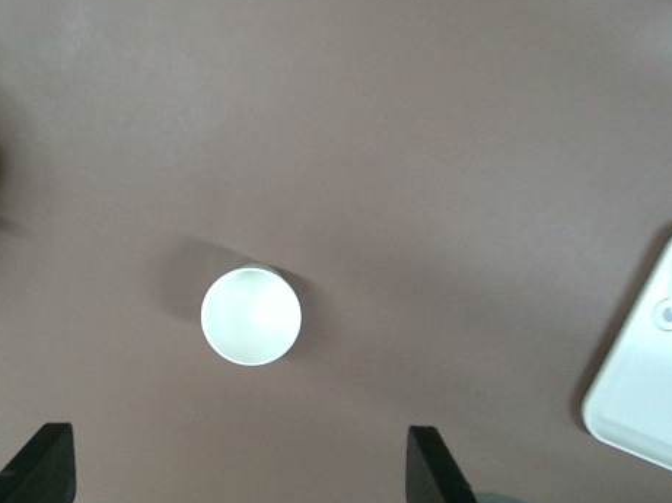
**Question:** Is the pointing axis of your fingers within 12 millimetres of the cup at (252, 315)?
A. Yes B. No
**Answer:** B. No

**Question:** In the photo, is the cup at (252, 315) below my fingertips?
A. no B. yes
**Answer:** A. no

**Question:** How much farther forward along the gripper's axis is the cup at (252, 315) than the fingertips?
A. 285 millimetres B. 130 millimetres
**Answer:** A. 285 millimetres

